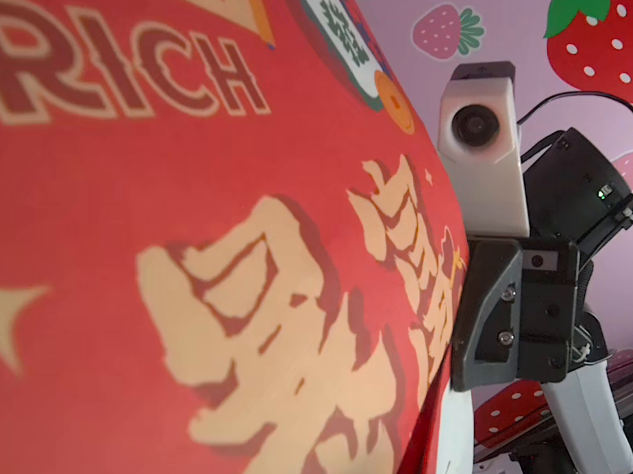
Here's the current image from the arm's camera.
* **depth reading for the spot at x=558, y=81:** 57.0 centimeters
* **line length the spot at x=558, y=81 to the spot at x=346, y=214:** 60.2 centimeters
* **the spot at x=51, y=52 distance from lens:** 6.2 centimeters
